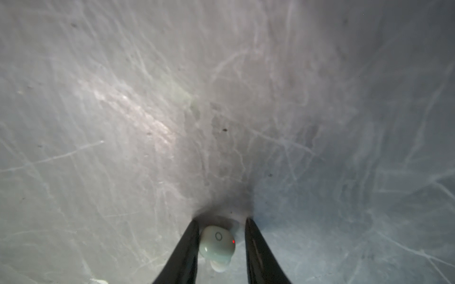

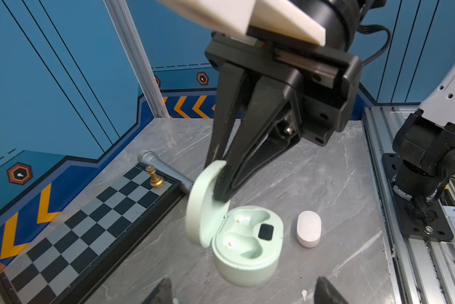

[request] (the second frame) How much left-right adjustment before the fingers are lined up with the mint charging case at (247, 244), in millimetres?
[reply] Right 4 mm
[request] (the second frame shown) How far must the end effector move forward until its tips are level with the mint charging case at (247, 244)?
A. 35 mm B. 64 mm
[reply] A
